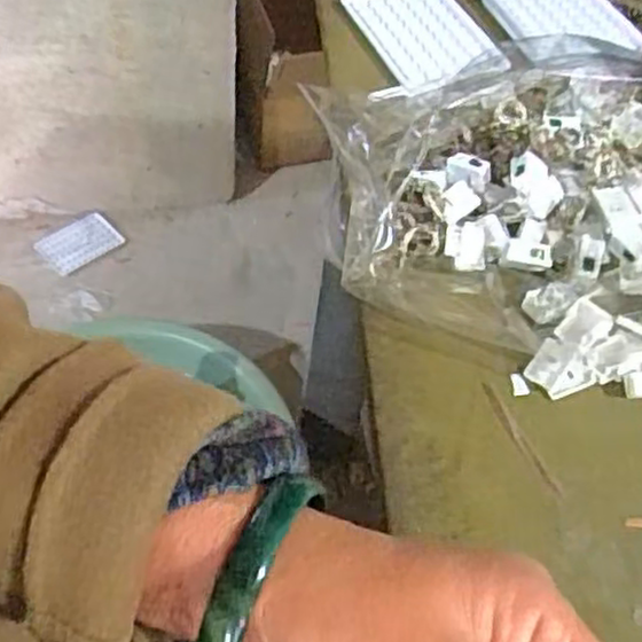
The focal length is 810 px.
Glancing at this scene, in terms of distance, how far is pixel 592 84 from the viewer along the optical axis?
0.57 m

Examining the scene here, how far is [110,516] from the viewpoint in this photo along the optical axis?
243mm

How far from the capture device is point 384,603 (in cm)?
22.3

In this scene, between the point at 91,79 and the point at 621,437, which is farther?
the point at 91,79

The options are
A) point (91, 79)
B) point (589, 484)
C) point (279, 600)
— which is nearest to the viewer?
point (279, 600)

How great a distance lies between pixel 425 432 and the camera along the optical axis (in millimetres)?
440

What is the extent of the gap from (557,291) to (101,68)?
896 mm

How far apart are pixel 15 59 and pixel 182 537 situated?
3.488ft

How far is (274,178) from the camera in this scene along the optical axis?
1525 mm

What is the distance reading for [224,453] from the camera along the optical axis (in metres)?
0.26

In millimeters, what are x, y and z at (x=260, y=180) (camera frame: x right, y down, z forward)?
(-115, -268, 1525)

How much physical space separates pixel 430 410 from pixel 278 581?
9.01 inches

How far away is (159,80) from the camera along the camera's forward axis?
1195mm

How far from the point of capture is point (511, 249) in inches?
18.82

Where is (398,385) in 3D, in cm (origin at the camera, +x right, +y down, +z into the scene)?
(4.2, 3.4, 45.1)

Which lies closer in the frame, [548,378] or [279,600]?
[279,600]

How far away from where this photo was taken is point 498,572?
0.24 meters

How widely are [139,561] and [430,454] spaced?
0.711ft

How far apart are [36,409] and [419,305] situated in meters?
0.26

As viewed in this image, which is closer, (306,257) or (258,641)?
(258,641)

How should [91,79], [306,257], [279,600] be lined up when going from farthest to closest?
[306,257] > [91,79] > [279,600]

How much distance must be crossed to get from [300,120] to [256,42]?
174 mm

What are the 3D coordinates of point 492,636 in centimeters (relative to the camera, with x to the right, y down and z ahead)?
(4.6, 8.5, 23.3)
